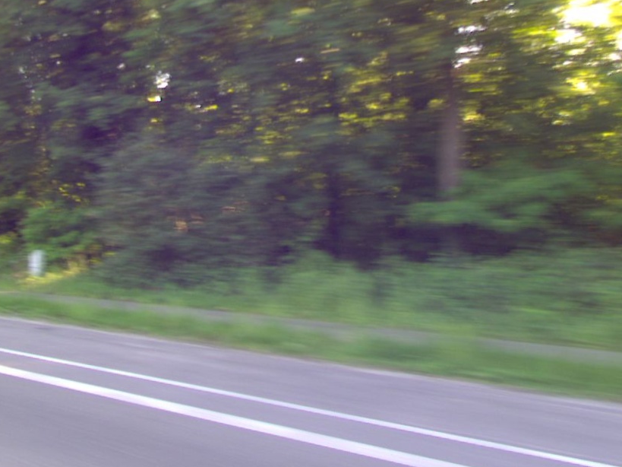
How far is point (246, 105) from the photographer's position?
17.2 m

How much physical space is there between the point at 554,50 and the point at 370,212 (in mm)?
4885

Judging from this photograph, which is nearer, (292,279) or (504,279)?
(504,279)

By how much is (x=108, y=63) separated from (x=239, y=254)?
7.20 meters

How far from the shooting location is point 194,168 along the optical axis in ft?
53.9

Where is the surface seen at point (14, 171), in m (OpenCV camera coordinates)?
(-8.47, -1.71, 20.72)

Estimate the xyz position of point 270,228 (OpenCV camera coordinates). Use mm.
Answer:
(-898, -115, 16425)

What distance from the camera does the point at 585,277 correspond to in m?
12.7

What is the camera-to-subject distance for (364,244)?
1880 cm

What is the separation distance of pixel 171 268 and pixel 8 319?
5738mm

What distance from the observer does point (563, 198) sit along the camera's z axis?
553 inches

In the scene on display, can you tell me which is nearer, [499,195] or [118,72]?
[499,195]

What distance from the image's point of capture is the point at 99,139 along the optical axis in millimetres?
20908

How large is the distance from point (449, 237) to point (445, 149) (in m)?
2.84

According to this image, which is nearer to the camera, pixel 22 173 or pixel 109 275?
pixel 109 275

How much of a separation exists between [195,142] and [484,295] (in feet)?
27.9

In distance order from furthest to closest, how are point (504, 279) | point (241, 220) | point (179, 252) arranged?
point (179, 252) → point (241, 220) → point (504, 279)

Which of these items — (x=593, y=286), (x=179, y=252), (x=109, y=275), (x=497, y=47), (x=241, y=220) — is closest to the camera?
(x=593, y=286)

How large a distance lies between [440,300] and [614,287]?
8.37ft

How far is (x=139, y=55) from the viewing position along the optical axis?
1759 cm

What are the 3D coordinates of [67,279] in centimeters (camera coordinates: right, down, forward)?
(-627, 117, 1890)

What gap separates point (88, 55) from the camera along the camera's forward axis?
20.3m

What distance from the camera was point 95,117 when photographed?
19.7 m
